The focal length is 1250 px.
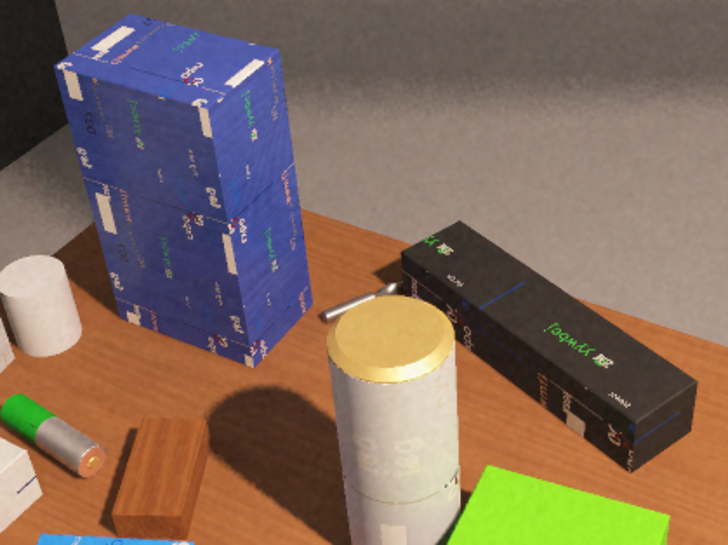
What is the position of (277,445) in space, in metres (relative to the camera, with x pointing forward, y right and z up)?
(0.654, -0.045, -0.090)

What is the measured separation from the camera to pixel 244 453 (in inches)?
25.64

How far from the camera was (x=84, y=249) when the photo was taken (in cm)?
80.1

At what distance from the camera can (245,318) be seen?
67.9 centimetres

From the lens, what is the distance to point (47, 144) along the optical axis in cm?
205.3

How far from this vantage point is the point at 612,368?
24.66 inches

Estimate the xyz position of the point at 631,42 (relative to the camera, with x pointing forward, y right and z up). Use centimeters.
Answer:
(218.0, 46.4, 39.8)

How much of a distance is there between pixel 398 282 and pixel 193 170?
6.77 inches

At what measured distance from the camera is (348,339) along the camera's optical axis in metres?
0.51

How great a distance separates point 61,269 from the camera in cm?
71.2

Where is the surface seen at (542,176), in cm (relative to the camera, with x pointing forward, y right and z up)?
(188.6, 26.9, 14.5)

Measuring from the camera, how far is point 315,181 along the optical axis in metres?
1.92

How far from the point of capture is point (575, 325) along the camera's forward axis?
0.65 m
